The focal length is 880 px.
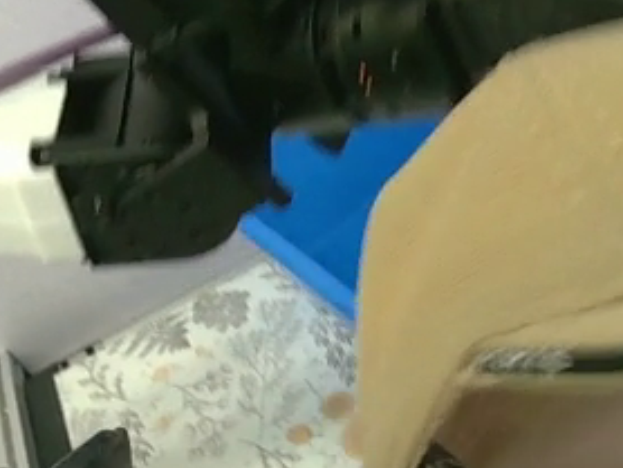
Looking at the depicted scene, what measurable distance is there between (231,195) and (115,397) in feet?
1.768

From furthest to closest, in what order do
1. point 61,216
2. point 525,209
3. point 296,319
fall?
point 296,319
point 61,216
point 525,209

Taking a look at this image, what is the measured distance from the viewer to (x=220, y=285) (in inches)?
34.06

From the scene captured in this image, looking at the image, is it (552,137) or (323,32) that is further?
(323,32)

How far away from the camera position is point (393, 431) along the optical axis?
0.406 feet

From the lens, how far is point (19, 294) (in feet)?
2.840

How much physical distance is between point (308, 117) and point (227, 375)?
20.05 inches

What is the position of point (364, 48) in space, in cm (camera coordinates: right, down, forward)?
(1.5, -5.3, 26.3)

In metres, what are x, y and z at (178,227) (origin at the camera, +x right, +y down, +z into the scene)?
(-0.049, -0.002, 0.322)

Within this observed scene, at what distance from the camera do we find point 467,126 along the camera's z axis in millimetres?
132

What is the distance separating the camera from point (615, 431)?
0.519ft

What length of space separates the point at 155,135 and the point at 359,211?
0.556m

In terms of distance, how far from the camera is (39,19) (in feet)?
2.396

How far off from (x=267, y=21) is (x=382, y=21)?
4.0 cm

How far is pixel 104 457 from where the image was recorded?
0.122 m

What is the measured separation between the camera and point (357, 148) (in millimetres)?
837

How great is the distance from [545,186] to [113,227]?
229 mm

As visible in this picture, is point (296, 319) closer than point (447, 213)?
No

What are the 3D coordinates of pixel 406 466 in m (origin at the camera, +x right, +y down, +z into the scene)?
(0.013, 0.033, 0.122)

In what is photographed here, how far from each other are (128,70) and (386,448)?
0.242m

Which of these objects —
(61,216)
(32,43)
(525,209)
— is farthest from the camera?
(32,43)

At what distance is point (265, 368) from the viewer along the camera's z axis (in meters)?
0.765

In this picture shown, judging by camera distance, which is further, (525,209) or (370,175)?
(370,175)
